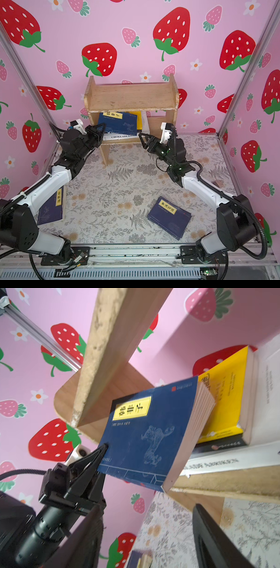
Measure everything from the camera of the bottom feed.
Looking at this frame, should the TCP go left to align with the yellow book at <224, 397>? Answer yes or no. No.
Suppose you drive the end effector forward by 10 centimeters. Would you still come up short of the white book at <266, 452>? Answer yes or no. No.
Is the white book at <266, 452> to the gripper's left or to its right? Right.
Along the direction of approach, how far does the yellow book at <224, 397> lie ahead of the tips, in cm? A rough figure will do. 14 centimeters.
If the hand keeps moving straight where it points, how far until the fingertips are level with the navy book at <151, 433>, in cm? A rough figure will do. 11 centimeters.
